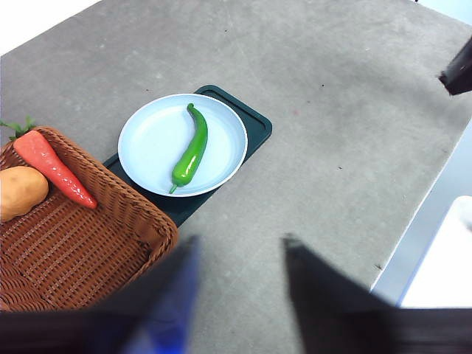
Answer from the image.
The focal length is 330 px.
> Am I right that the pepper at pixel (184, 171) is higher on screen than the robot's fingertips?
yes
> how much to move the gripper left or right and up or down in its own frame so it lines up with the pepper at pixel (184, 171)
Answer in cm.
left: 8.4 cm and down: 9.4 cm
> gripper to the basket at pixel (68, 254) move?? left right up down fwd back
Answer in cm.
left: 22.7 cm, down: 17.7 cm and forward: 26.4 cm
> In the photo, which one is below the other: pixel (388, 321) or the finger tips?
pixel (388, 321)
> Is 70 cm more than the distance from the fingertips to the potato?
yes
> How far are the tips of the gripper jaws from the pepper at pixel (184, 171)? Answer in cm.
~37.5 cm
